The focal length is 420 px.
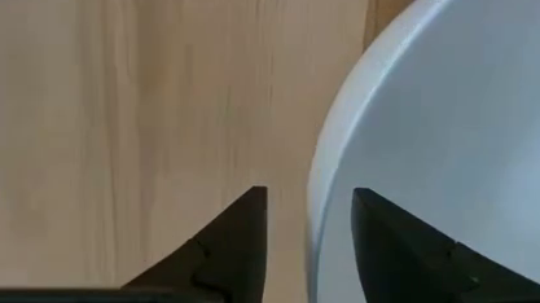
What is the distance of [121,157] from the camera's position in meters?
0.14

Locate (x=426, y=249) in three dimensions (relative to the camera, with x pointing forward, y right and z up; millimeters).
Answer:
(72, 27, -17)

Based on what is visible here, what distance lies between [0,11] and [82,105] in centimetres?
3.5

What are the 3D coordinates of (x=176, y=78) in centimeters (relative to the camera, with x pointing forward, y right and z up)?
(13.4, -3.0, 2.3)

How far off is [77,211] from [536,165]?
160 millimetres

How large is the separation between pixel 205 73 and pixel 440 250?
0.09 m

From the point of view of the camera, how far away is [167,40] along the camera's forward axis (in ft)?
0.43

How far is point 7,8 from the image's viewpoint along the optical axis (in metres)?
0.12

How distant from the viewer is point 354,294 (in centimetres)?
12.9

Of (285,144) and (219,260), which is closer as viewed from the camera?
(219,260)

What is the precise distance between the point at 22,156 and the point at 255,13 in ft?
0.29

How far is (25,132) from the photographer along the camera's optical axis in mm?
134

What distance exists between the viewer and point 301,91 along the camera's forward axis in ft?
0.46

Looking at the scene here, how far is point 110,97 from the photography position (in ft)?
0.44

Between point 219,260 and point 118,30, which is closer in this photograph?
point 219,260

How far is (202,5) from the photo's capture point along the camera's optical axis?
12.8 centimetres

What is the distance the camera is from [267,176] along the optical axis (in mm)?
147

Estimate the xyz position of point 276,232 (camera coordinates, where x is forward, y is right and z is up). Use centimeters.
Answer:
(15.3, 0.2, -2.9)

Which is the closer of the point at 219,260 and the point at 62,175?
the point at 219,260

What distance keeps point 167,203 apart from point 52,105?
0.05 metres

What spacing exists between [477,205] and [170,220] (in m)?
0.11
